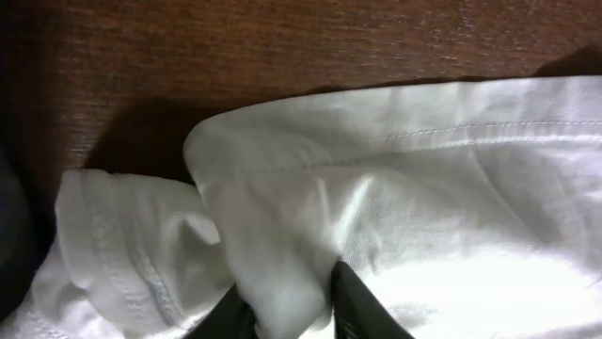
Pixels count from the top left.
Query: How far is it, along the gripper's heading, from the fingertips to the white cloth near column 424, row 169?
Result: Approx. 2.3 centimeters
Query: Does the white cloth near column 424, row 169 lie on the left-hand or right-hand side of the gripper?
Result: Right
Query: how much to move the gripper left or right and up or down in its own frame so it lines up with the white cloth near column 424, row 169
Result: Right: 4.3 centimeters / up: 2.7 centimeters
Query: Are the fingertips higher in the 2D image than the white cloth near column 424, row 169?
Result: No
